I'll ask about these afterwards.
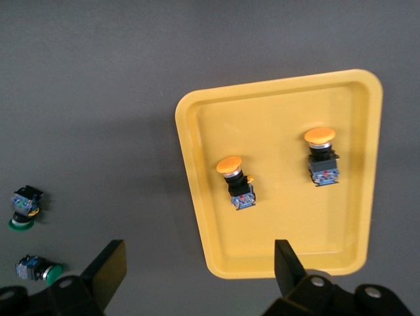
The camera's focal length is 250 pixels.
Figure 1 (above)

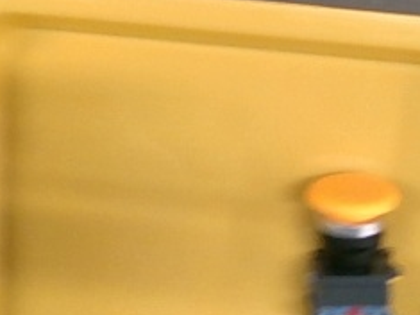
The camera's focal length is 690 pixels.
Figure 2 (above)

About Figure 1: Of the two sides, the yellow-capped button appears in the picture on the right.
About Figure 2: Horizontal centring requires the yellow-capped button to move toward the left.
